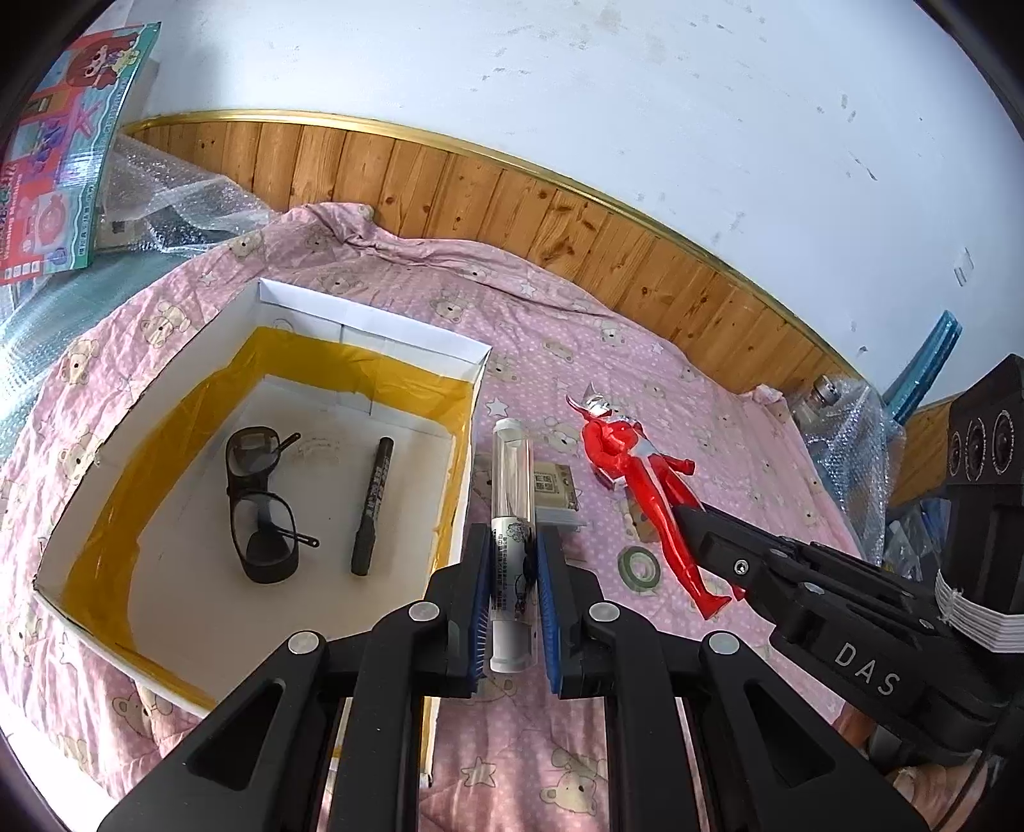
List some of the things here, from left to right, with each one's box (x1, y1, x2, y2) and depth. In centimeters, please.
black sunglasses: [225, 426, 319, 584], 25.1 cm
black marker pen: [351, 436, 394, 576], 28.6 cm
green tape roll: [618, 545, 661, 593], 37.5 cm

